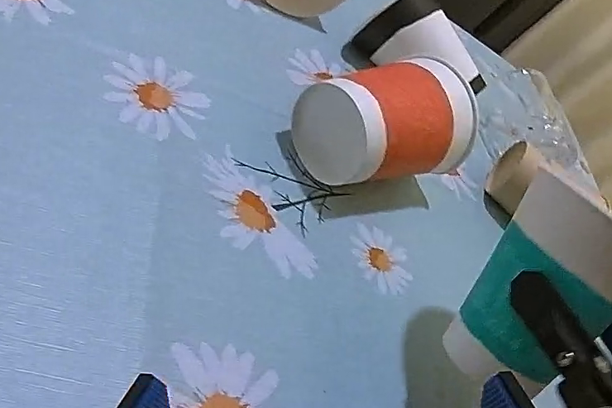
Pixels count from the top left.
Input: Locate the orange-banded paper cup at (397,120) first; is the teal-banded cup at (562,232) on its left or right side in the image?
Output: right
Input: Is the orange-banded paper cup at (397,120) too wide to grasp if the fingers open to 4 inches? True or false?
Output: false
